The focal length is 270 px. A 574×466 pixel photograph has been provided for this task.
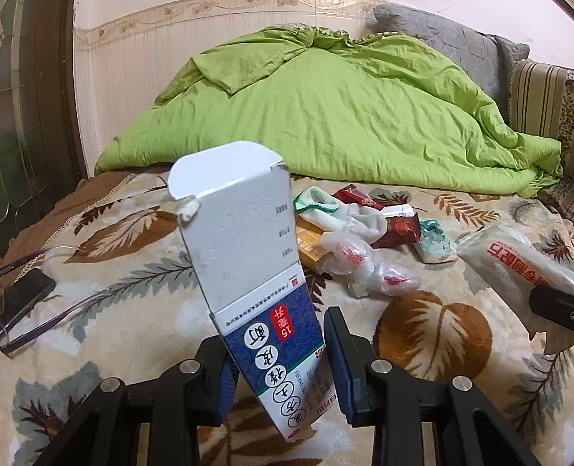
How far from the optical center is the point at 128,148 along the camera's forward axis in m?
0.520

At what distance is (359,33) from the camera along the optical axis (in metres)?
0.759

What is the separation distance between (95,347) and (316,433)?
0.598 ft

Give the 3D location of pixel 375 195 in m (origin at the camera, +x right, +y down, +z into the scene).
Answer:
(0.169, -0.073, 0.498)

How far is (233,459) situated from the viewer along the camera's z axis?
11.5 cm

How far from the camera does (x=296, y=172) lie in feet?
1.783

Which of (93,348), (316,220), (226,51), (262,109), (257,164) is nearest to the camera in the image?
(257,164)

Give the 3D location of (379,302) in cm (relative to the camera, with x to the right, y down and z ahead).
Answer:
(8.8, 6.5, 24.3)

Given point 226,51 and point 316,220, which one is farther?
point 226,51

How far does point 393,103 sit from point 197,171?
0.704m

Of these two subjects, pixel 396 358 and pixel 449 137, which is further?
pixel 449 137

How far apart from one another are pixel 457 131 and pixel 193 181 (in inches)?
31.57

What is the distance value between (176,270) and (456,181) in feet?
1.920

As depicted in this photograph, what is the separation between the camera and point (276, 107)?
55.4 cm

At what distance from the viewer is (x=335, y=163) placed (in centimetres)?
53.6

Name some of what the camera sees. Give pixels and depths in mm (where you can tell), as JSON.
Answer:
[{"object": "blue-and-white box", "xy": [252, 281], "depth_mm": 78}, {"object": "dark phone", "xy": [9, 316]}, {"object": "clear wrapper", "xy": [358, 263]}, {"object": "white sock", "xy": [332, 214], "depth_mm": 303}]

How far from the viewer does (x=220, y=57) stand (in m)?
0.604

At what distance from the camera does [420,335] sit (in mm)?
204
